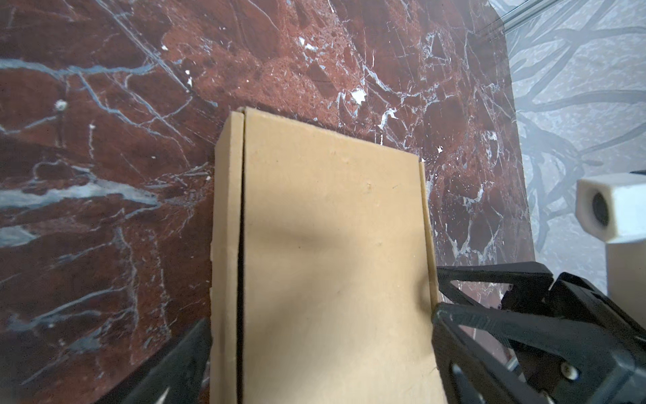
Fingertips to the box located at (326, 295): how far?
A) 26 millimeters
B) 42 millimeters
A

